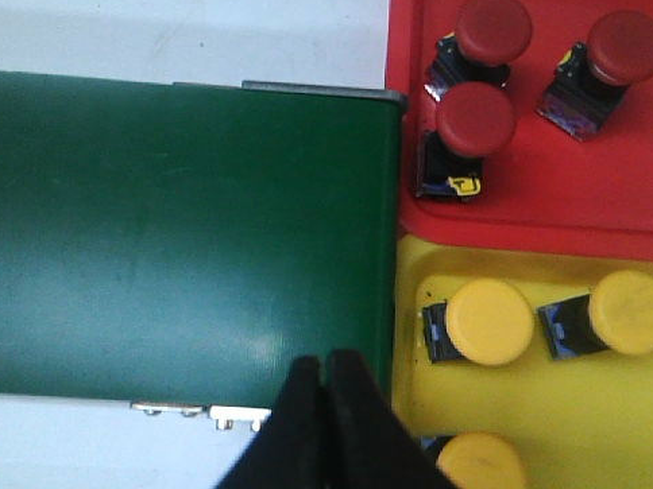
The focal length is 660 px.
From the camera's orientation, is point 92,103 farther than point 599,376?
No

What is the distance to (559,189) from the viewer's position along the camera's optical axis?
1.241ft

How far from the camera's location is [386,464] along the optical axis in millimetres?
79

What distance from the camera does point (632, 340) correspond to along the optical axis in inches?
11.33

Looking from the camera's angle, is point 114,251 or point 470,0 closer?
point 114,251

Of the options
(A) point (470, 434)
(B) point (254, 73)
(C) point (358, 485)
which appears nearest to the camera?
(C) point (358, 485)

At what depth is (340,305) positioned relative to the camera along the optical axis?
29.4 cm

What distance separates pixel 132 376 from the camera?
0.284 m

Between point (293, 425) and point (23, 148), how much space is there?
260 millimetres

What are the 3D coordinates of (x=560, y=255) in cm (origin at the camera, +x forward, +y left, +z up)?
(34.1, -11.9, -0.5)

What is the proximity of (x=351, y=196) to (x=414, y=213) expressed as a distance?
52mm

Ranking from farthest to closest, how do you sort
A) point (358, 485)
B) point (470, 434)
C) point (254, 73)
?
point (254, 73) > point (470, 434) > point (358, 485)

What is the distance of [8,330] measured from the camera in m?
0.285

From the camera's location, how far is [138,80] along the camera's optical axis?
389 mm

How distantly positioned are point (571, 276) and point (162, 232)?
0.216m

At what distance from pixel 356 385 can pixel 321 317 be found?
0.637ft

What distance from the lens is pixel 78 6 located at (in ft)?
1.305

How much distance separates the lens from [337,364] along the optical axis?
0.108 metres

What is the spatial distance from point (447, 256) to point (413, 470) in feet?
0.910

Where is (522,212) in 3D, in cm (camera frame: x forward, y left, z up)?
(37.3, -11.0, 1.8)

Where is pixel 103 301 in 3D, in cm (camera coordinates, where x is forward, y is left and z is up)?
(29.0, 9.7, -2.5)

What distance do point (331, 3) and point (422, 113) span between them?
0.300 ft

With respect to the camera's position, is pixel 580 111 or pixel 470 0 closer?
pixel 470 0
